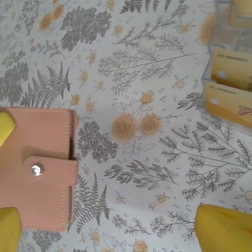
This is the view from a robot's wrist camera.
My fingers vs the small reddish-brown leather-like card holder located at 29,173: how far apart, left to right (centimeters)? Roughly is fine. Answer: 6 cm left.
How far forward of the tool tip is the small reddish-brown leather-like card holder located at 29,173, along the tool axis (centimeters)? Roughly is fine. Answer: Roughly 8 cm.
